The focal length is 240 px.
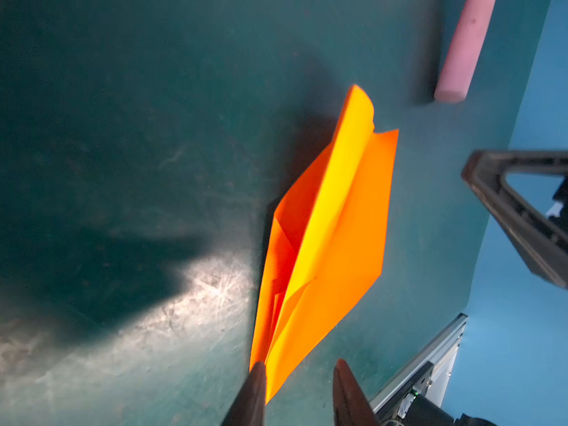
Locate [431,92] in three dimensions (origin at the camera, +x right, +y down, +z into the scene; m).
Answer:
(0.133, -0.101, 0.211)

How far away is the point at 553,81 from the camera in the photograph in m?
0.374

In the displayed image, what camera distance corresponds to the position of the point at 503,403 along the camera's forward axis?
45.0 cm

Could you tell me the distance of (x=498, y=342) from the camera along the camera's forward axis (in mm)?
448

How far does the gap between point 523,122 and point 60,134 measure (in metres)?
0.601

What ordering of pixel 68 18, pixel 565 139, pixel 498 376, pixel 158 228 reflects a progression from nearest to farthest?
pixel 68 18, pixel 158 228, pixel 565 139, pixel 498 376

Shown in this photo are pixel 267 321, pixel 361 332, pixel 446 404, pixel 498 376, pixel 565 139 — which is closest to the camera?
pixel 267 321

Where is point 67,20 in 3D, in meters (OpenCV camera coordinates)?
(-0.063, -0.053, 0.079)

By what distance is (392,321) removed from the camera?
266 millimetres

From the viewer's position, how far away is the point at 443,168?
10.34 inches

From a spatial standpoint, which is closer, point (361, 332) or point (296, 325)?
point (296, 325)

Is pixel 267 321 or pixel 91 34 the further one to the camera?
pixel 267 321

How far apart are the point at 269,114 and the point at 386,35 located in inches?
4.23

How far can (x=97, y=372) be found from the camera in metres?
0.100

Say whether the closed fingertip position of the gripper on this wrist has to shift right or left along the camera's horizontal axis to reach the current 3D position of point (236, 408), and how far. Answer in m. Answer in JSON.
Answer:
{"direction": "left", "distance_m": 0.019}

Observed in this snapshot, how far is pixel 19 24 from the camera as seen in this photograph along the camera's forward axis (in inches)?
2.90

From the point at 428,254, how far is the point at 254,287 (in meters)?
0.253

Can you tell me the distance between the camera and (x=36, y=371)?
89mm

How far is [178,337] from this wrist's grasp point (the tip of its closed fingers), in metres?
0.063

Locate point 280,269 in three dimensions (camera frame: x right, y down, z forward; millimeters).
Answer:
(-2, 31, 139)

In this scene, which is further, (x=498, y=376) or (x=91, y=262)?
(x=498, y=376)

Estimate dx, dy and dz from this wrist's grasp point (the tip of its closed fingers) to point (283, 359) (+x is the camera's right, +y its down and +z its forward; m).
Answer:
(-0.006, 0.039, 0.069)

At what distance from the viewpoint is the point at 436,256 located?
310 mm

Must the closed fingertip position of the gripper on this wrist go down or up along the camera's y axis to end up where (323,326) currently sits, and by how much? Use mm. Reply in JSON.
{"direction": "down", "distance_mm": 23}

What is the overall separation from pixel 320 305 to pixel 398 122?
147 mm

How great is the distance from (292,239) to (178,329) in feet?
0.232

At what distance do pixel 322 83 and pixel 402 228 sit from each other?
161 mm
